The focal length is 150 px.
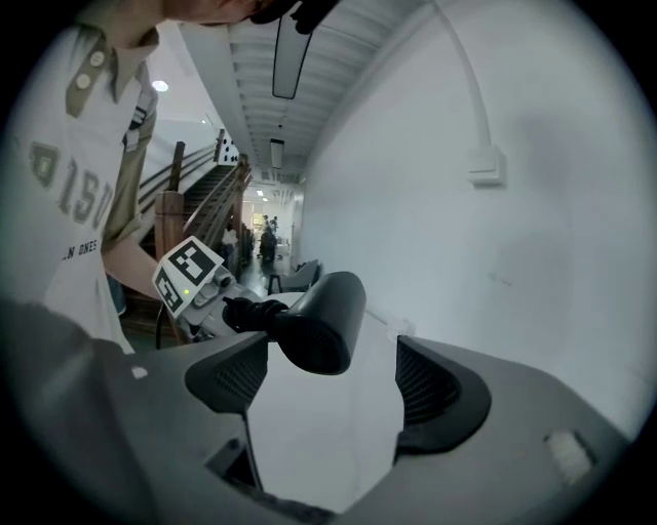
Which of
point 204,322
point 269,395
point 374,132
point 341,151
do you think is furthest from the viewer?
point 341,151

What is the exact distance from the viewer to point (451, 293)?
353 mm

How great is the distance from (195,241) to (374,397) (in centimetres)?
47.7

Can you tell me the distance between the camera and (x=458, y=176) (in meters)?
0.319

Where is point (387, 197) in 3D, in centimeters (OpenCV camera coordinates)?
(23.7, -27.3, 61.2)

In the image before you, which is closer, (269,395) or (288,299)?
(269,395)

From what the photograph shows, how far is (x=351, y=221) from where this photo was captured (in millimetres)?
947

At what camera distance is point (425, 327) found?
1.388 ft

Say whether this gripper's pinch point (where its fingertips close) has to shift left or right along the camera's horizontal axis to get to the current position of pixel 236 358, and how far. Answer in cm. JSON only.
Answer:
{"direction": "left", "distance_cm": 3.3}

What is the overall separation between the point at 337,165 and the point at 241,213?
85.23 inches

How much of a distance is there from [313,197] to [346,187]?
1.141 metres

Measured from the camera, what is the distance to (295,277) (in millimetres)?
1301

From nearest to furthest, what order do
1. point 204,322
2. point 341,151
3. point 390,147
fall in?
1. point 204,322
2. point 390,147
3. point 341,151

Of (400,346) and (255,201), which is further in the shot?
(255,201)

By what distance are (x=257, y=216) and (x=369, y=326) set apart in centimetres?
380.8

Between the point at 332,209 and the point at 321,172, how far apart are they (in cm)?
74.0

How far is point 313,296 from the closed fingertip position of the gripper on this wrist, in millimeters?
44

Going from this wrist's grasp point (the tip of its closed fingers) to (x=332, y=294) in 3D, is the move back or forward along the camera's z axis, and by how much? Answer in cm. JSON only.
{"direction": "forward", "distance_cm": 4.2}

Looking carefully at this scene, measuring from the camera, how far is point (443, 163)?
1.160ft

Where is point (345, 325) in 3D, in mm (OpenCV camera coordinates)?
(12, 55, 125)

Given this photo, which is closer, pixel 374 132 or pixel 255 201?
pixel 374 132

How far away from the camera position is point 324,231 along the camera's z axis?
1.484 m

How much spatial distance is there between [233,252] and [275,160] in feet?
5.860

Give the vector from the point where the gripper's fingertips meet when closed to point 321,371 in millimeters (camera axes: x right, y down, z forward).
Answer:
(-2, 52, 22)

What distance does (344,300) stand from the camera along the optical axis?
0.481 ft

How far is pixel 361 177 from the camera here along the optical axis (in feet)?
2.688

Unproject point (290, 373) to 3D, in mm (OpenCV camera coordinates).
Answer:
(-107, 288, 338)
